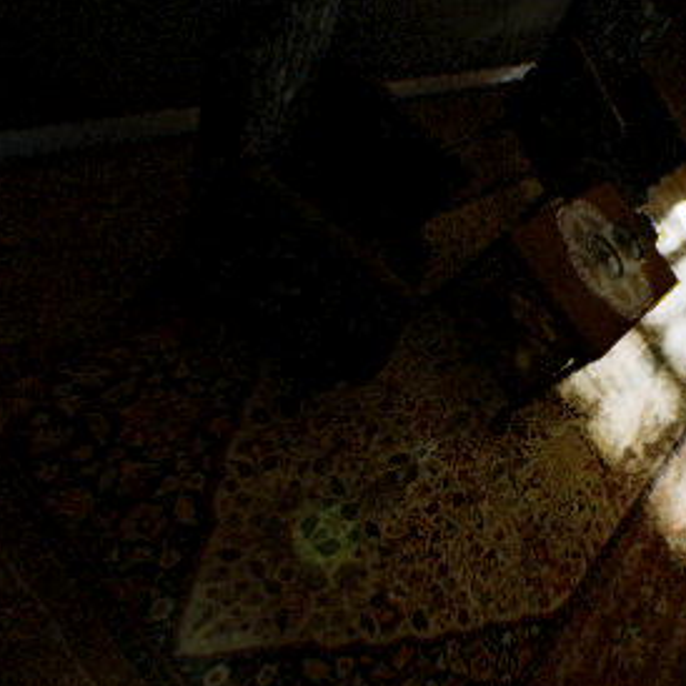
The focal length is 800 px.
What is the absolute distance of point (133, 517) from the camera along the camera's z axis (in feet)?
8.71

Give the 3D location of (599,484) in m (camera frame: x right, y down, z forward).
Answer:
(1.40, 0.77, 4.11)

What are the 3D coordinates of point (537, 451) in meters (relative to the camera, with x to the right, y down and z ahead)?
(1.00, 0.56, 3.94)

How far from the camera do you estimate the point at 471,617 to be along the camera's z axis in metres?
3.17

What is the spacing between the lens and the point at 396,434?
3.46 meters

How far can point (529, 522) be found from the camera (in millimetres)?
3648

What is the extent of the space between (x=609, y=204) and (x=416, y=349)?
1.38 m

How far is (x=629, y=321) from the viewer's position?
12.1 feet

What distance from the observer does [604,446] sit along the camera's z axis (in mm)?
4305

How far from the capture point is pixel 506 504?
3628 millimetres

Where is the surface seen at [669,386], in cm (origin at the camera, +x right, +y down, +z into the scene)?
(221, 30, 508)

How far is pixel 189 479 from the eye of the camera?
2818 millimetres

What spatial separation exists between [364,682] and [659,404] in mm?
3006

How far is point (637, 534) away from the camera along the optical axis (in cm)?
408
